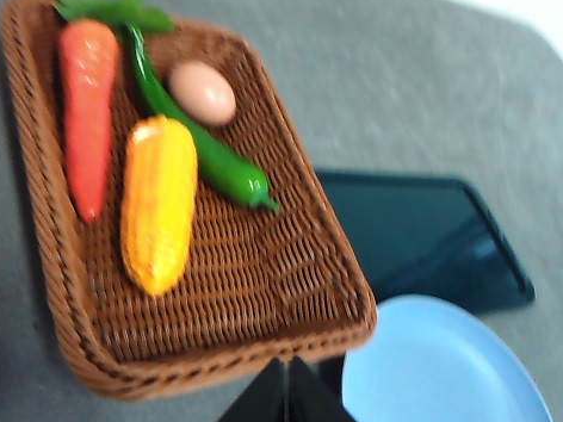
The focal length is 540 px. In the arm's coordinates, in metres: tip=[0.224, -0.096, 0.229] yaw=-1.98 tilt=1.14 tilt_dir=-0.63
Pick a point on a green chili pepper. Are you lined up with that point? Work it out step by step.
Green chili pepper: pixel (208, 153)
Where the gripper would land if it went straight down: below the picture
Offset right in the picture ≈ 0.007 m
Offset up in the picture ≈ 0.257 m
Picture right, in the arm's axes = (cos(yaw), sin(yaw)) = (cos(-1.98), sin(-1.98)) = (-0.398, -0.917)
Picture up, in the arm's axes = (-sin(yaw), cos(yaw)) = (0.917, -0.398)
Move = offset right * picture right + offset up * picture up = 0.007 * (-0.398, -0.917) + 0.257 * (0.917, -0.398) = (0.233, -0.109) m
Goal = tip + move = (0.224, -0.096) + (0.233, -0.109) = (0.457, -0.205) m
Length of the move = sqrt(0.233^2 + (-0.109)^2) = 0.257 m
Lined up (within 0.02 m)? 0.257 >= 0.02, so no
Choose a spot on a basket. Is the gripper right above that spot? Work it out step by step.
Basket: pixel (76, 301)
Where the gripper would land if it went straight down: below the picture
Offset right in the picture ≈ -0.049 m
Offset up in the picture ≈ 0.096 m
Picture right, in the arm's axes = (cos(yaw), sin(yaw)) = (cos(-1.98), sin(-1.98)) = (-0.398, -0.917)
Picture up, in the arm's axes = (-sin(yaw), cos(yaw)) = (0.917, -0.398)
Move = offset right * picture right + offset up * picture up = -0.049 * (-0.398, -0.917) + 0.096 * (0.917, -0.398) = (0.108, 0.007) m
Goal = tip + move = (0.224, -0.096) + (0.108, 0.007) = (0.332, -0.089) m
Length of the move = sqrt(0.108^2 + 0.007^2) = 0.108 m
Lined up (within 0.02 m)? 0.108 >= 0.02, so no
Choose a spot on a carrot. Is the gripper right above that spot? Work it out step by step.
Carrot: pixel (87, 110)
Where the gripper would land if it went straight down: below the picture
Offset right in the picture ≈ -0.078 m
Offset up in the picture ≈ 0.242 m
Picture right, in the arm's axes = (cos(yaw), sin(yaw)) = (cos(-1.98), sin(-1.98)) = (-0.398, -0.917)
Picture up, in the arm's axes = (-sin(yaw), cos(yaw)) = (0.917, -0.398)
Move = offset right * picture right + offset up * picture up = -0.078 * (-0.398, -0.917) + 0.242 * (0.917, -0.398) = (0.253, -0.025) m
Goal = tip + move = (0.224, -0.096) + (0.253, -0.025) = (0.477, -0.121) m
Length of the move = sqrt(0.253^2 + (-0.025)^2) = 0.254 m
Lined up (within 0.02 m)? 0.254 >= 0.02, so no
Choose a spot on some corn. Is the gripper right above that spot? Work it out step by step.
Corn: pixel (159, 203)
Where the gripper would land if it went straight down: below the picture
Offset right in the picture ≈ -0.021 m
Offset up in the picture ≈ 0.176 m
Picture right, in the arm's axes = (cos(yaw), sin(yaw)) = (cos(-1.98), sin(-1.98)) = (-0.398, -0.917)
Picture up, in the arm's axes = (-sin(yaw), cos(yaw)) = (0.917, -0.398)
Move = offset right * picture right + offset up * picture up = -0.021 * (-0.398, -0.917) + 0.176 * (0.917, -0.398) = (0.170, -0.051) m
Goal = tip + move = (0.224, -0.096) + (0.170, -0.051) = (0.394, -0.147) m
Length of the move = sqrt(0.170^2 + (-0.051)^2) = 0.177 m
Lined up (within 0.02 m)? 0.177 >= 0.02, so no
